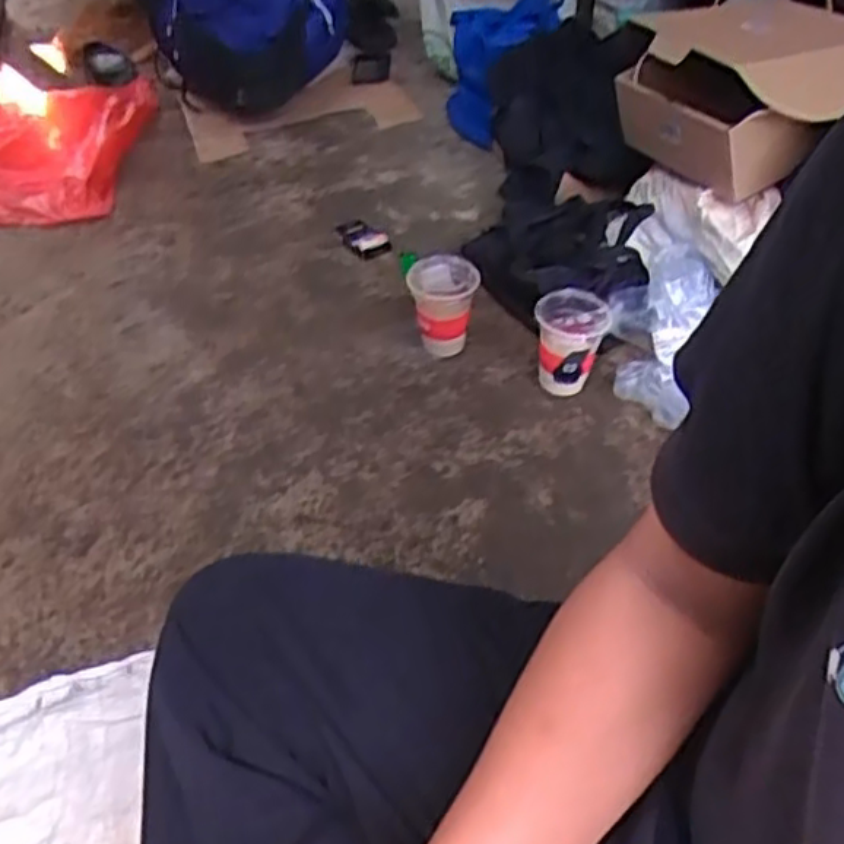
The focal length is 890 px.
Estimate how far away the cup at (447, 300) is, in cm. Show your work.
Edges: (443, 253), (443, 358)
Physical span ≈ 13.8 cm
Apparent span = 358 - 253 = 105 px
Depth = focal length × physical span / apparent span = 890 × 13.8 / 105 = 117.0 cm
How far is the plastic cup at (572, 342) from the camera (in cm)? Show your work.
Edges: (571, 288), (571, 397)
Physical span ≈ 13.6 cm
Apparent span = 397 - 288 = 109 px
Depth = focal length × physical span / apparent span = 890 × 13.6 / 109 = 111.0 cm
